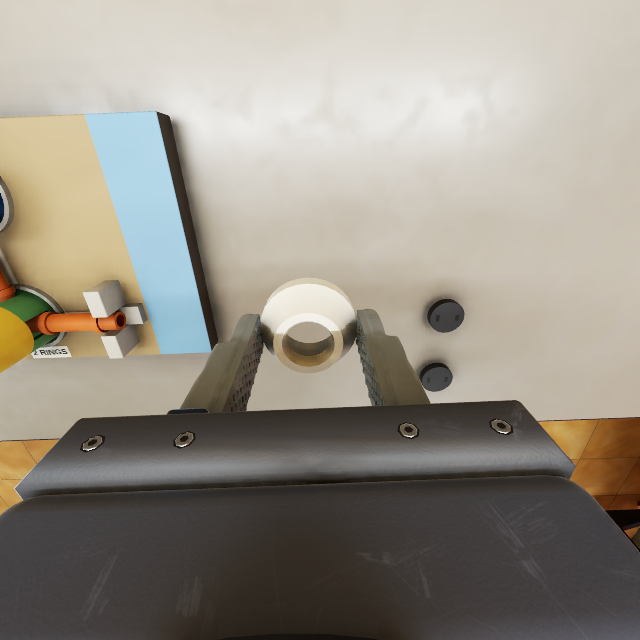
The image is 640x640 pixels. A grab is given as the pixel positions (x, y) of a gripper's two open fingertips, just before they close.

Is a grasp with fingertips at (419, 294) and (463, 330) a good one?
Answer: Yes

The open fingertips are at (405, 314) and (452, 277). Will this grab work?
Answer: No

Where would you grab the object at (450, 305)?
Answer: [[419, 329], [466, 294]]

